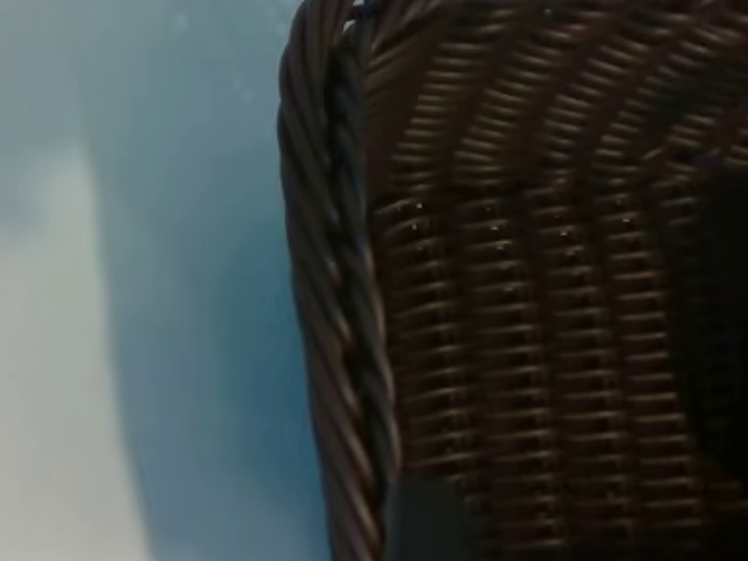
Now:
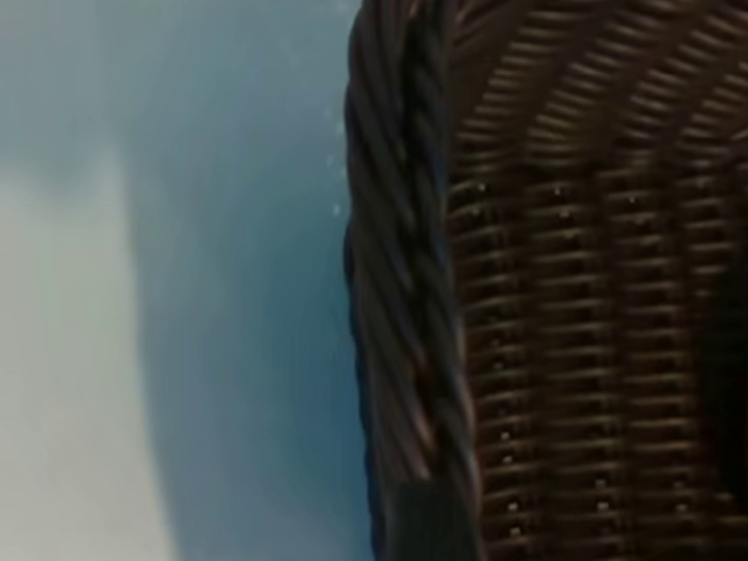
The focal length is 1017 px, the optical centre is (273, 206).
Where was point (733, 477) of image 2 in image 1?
[657, 465]
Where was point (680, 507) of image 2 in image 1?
[609, 492]
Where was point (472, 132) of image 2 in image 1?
[404, 154]
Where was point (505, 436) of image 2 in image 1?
[446, 428]
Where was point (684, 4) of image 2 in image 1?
[578, 35]
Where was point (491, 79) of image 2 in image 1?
[417, 105]
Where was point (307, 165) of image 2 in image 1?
[261, 188]
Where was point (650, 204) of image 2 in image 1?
[571, 219]
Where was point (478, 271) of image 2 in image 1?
[417, 279]
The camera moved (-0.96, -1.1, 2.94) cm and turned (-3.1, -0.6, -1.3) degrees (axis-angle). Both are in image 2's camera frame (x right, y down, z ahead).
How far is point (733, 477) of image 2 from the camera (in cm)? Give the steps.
Same point in image 1: (657, 465)
Lens distortion: small
Corrected for the turn = (657, 465) rotated by (3.1, 0.6, 1.3) degrees = (659, 417)
Shift in x = 659 − 733 = -74 px
Pixels from centre = 659 − 273 = 386 px
Depth = (focal length × move right − pixels from centre × move ahead) ÷ shift = (1017 × (-0.96) − 386 × 2.94) ÷ (-74) = (-976.32 − 1134.84) ÷ (-74) = -2111.16 ÷ (-74) = 28.5 cm
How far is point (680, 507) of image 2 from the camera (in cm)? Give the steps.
Same point in image 1: (609, 492)
Lens distortion: small
Corrected for the turn = (609, 492) rotated by (3.1, 0.6, 1.3) degrees = (610, 442)
Shift in x = 610 − 680 = -70 px
Pixels from centre = 610 − 273 = 337 px
Depth = (focal length × move right − pixels from centre × move ahead) ÷ shift = (1017 × (-0.96) − 337 × 2.94) ÷ (-70) = (-976.32 − 990.78) ÷ (-70) = -1967.1 ÷ (-70) = 28.1 cm
